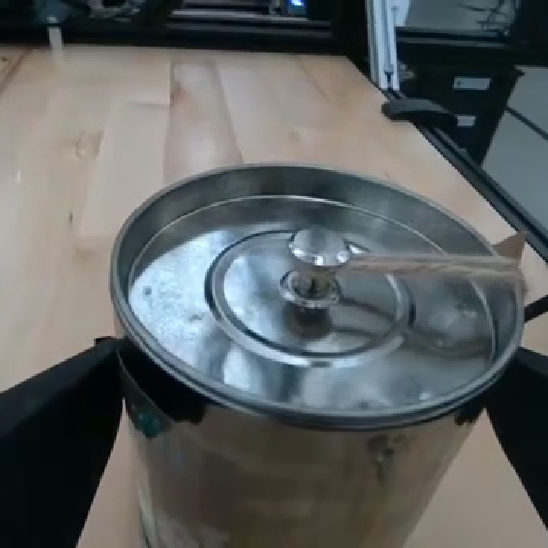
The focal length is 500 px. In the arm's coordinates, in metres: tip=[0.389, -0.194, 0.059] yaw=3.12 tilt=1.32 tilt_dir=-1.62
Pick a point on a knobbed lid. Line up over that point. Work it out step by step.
Knobbed lid: pixel (328, 347)
Where the gripper would land: (308, 364)
Gap right in the picture ~ -0.002 m
Gap up in the picture ~ -0.019 m, ignoring height (the point only appears above the landing spot because of the viewpoint)
Picture right, in the arm's axes = (cos(yaw), sin(yaw)) = (cos(3.12), sin(3.12)) = (-1.000, 0.022)
Picture up, in the arm's axes = (-sin(yaw), cos(yaw)) = (-0.022, -1.000)
Move = gap right * picture right + gap up * picture up = -0.002 * (-1.000, 0.022) + (-0.019) * (-0.022, -1.000) = (0.002, 0.019) m
Goal = tip + move = (0.389, -0.194) + (0.002, 0.019) = (0.391, -0.175) m
Length of the move = sqrt(0.002**2 + 0.019**2) = 0.019 m
Lined up before the move (within 0.02 m)? 0.019 < 0.02, so yes
